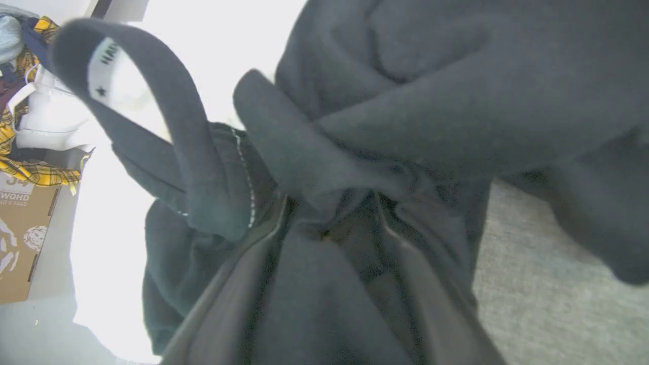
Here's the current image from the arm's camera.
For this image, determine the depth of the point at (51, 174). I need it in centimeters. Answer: The depth is 84.4 centimeters.
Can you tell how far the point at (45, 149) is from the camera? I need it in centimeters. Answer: 88.3 centimeters or so.
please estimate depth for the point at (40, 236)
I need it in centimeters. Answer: Estimated at 93.2 centimeters.
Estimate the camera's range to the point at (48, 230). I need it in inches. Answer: Somewhere near 37.3 inches.
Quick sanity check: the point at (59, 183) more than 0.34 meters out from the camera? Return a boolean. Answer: true
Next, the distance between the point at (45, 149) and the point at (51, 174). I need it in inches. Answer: Somewhere around 4.8 inches.
